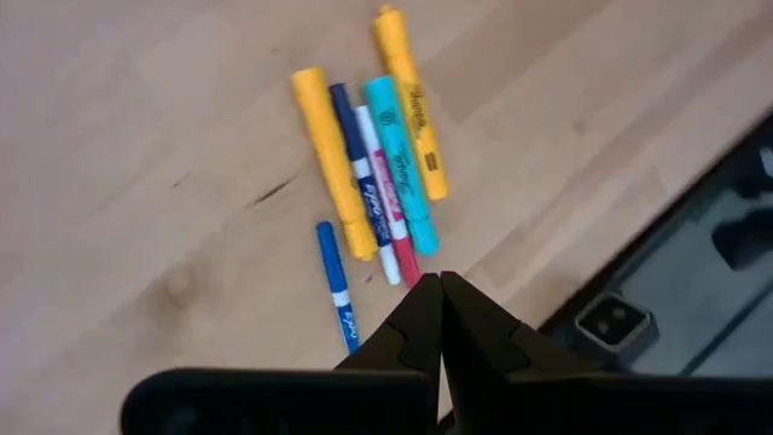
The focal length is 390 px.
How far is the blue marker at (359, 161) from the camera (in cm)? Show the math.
True size ≈ 13.6 cm
Edge pixels: (335, 85), (397, 283)
Size in the image = sqrt((397 - 335)^2 + (283 - 85)^2) = 207 px
Distance = focal length * true size / size in the image = 390 * 13.6 / 207 = 25.6 cm
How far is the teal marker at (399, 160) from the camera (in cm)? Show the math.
True size ≈ 11.8 cm
Edge pixels: (376, 78), (426, 255)
Size in the image = sqrt((426 - 376)^2 + (255 - 78)^2) = 184 px
Distance = focal length * true size / size in the image = 390 * 11.8 / 184 = 25.0 cm
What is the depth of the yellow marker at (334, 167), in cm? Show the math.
True size ≈ 11.7 cm
Edge pixels: (305, 70), (362, 259)
Size in the image = sqrt((362 - 305)^2 + (259 - 70)^2) = 197 px
Distance = focal length * true size / size in the image = 390 * 11.7 / 197 = 23.2 cm
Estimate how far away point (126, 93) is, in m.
0.20
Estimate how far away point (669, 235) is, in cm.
36.2
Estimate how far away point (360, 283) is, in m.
0.27
